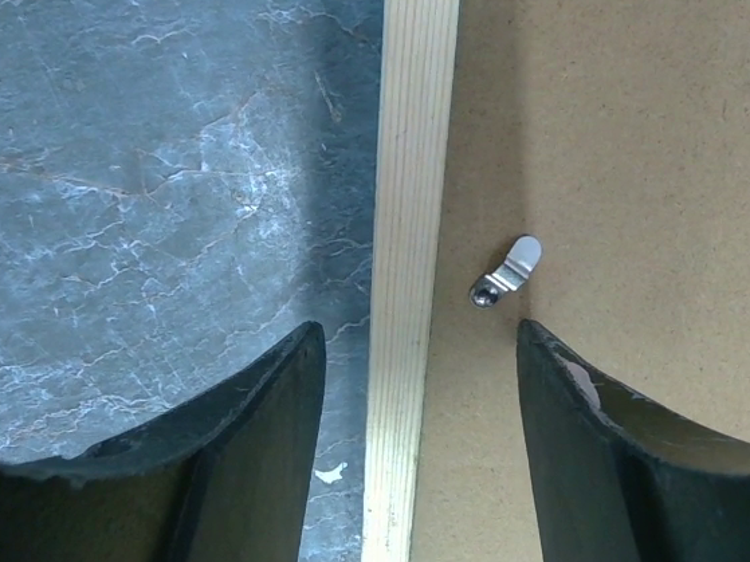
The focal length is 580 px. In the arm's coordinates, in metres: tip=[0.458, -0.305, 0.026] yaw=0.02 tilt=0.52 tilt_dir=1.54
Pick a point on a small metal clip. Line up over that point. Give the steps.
Small metal clip: at (506, 278)
Spot straight below the gripper: (418, 321)
Offset right in the picture ≈ 0.023 m
Offset up in the picture ≈ 0.013 m
Picture right, in the arm's axes = (cos(yaw), sin(yaw)) = (cos(0.02), sin(0.02)) = (1.000, 0.020)
Picture up, in the arm's axes = (-sin(yaw), cos(yaw)) = (-0.020, 1.000)
Move = offset right × picture right + offset up × picture up = 0.023 × (1.000, 0.020) + 0.013 × (-0.020, 1.000) = (0.023, 0.013) m
New position = tip + move = (0.458, -0.305) + (0.023, 0.013) = (0.481, -0.292) m
Length of the move = √(0.023² + 0.013²) = 0.026 m
Lined up before moving (within 0.02 m)? 0.026 ≥ 0.02, so no
